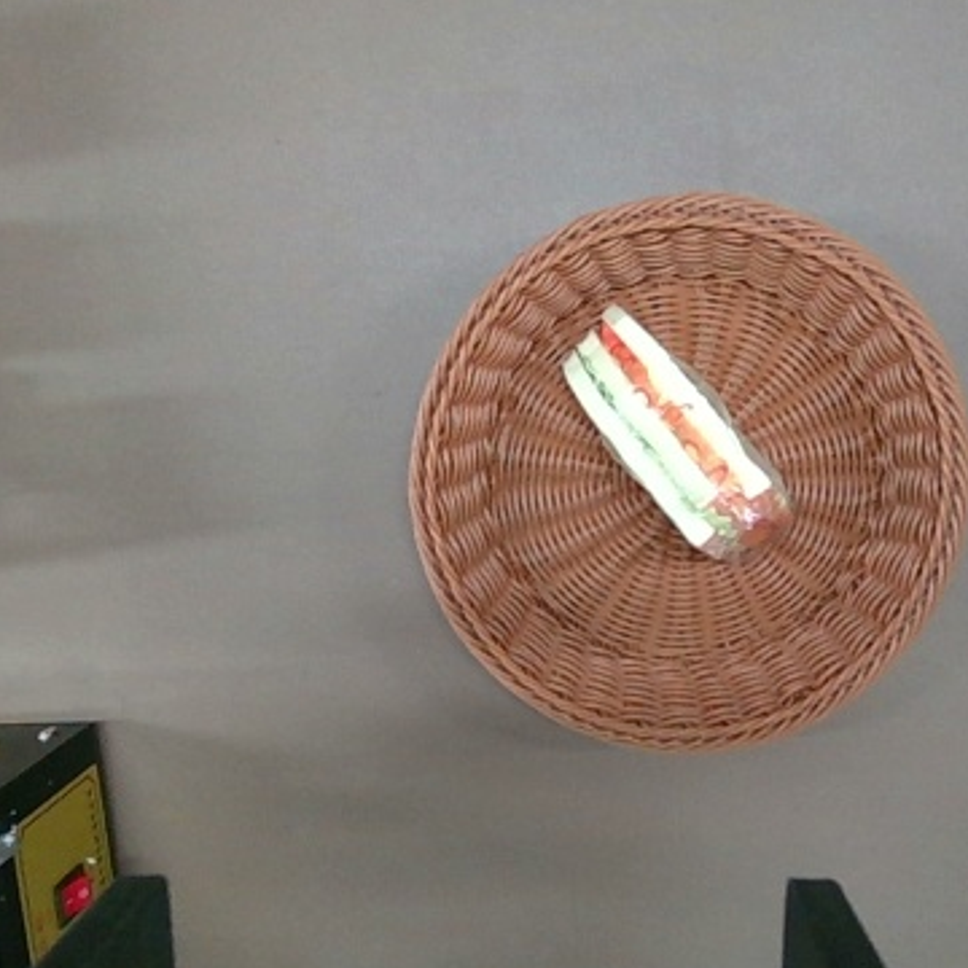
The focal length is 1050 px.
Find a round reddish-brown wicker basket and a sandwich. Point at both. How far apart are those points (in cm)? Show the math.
Round reddish-brown wicker basket: at (477, 455), depth ≈ 58.5 cm
Sandwich: at (670, 431), depth ≈ 50.3 cm
Offset in the image plane ≈ 10.0 cm
Depth offset = 58.5 − 50.3 = 8.2 cm
Straight-line distance = √(offset in the image plane² + depth offset²) = √(10.0² + 8.2²) = 12.9 cm
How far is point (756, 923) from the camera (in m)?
0.65
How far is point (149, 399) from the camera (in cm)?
60.7
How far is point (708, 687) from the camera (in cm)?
59.8
